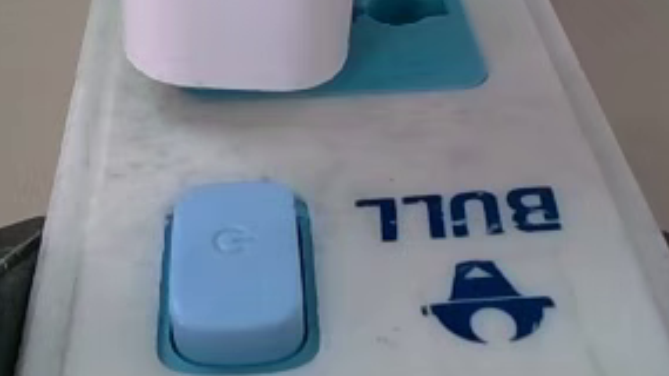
1. Quick one: is the switch under 3 centimeters wide?
yes
